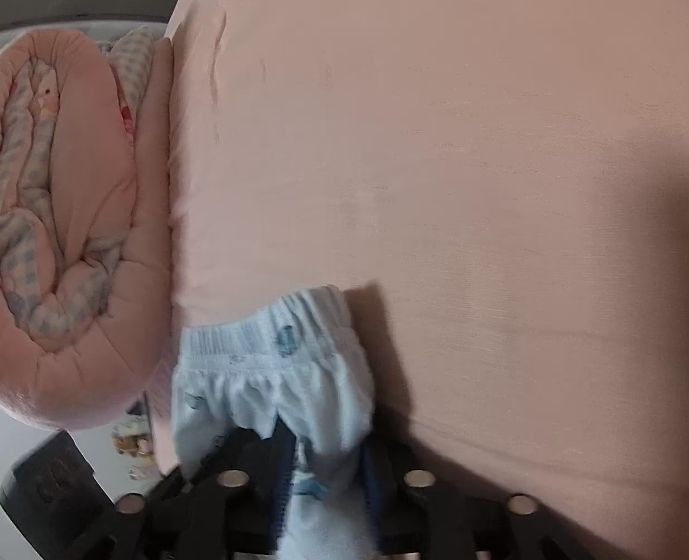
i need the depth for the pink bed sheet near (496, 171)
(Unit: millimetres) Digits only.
73
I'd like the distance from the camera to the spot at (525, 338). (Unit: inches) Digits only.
2.7
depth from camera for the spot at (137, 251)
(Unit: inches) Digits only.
14.1
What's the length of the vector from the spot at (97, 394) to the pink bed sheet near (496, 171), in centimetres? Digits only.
37.8
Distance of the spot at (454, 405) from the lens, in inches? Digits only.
3.2
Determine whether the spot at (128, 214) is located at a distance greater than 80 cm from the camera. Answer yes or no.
No.
